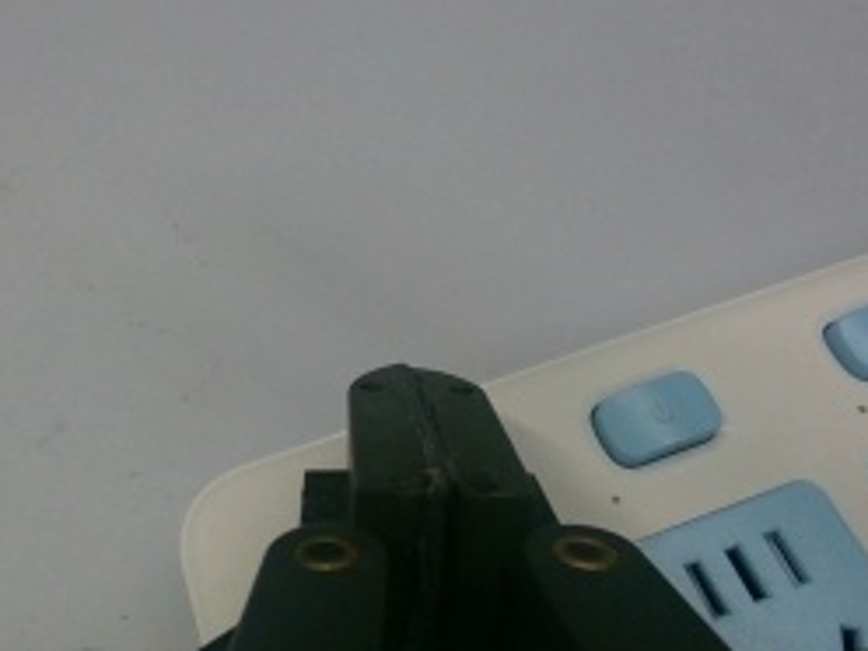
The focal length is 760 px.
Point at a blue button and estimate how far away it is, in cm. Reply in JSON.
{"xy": [656, 418], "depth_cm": 11.4}
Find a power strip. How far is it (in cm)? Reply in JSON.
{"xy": [845, 386], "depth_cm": 11.7}
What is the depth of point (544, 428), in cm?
11.6
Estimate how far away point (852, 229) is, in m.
0.168
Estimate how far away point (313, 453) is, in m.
0.109
